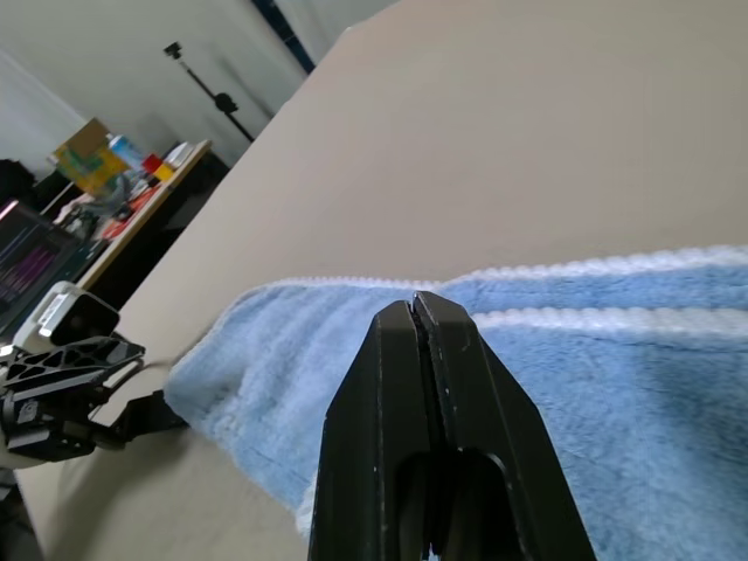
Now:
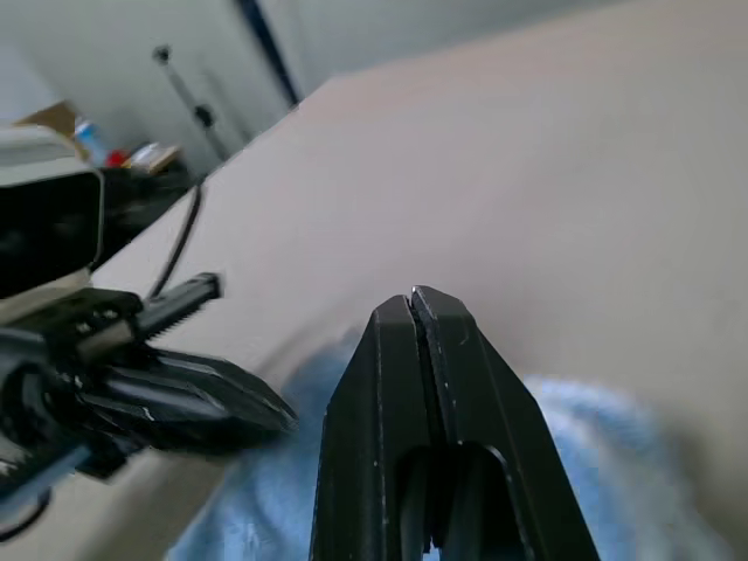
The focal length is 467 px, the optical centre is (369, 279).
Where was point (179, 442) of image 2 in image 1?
moved
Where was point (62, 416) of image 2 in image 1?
moved
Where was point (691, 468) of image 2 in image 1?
out of view
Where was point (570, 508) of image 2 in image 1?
on the gripper
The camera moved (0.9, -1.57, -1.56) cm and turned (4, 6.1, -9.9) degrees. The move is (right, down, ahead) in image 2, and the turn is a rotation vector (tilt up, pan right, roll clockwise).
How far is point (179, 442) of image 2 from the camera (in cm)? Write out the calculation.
Same point in image 1: it moved, so can't triangulate
Estimated depth ≈ 13.4 cm
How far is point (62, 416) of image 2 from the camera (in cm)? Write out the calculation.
Same point in image 1: it moved, so can't triangulate
Estimated depth ≈ 14.4 cm
